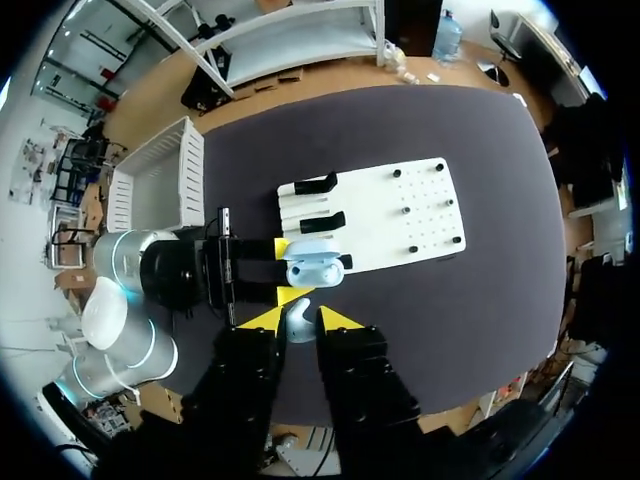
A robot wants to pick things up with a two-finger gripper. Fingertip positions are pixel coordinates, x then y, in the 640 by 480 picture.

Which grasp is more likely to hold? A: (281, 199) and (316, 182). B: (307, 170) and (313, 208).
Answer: B

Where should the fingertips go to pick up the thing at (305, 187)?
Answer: [[316, 176], [319, 199]]

